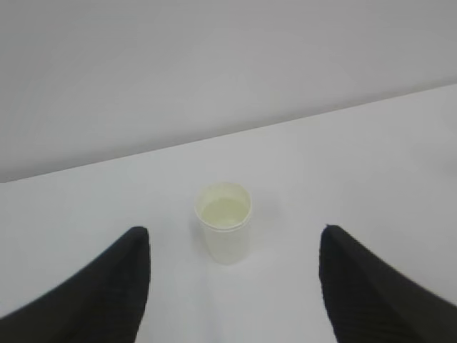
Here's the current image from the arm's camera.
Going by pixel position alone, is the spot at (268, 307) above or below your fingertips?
Below.
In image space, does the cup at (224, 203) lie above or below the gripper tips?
Above.
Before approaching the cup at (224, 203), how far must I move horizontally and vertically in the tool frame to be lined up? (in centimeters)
Left: 0.9 centimeters, then down: 14.1 centimeters.
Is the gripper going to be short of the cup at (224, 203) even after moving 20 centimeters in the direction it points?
Yes.
